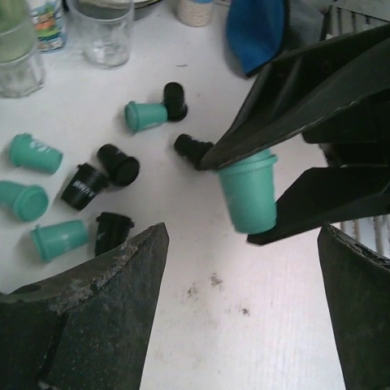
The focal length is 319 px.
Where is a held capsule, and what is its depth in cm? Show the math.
Position in the image: (249, 193)
Opposite edges: (226, 201), (274, 188)
Apparent size = sqrt((274 - 226)**2 + (201 - 188)**2) = 50 px
True size ~ 2.6 cm
Distance = focal length * true size / apparent size = 319 * 2.6 / 50 = 16.6 cm
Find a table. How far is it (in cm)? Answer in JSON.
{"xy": [54, 188], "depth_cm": 33.2}
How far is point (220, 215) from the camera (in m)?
0.36
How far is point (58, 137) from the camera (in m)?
0.36
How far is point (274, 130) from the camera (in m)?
0.14
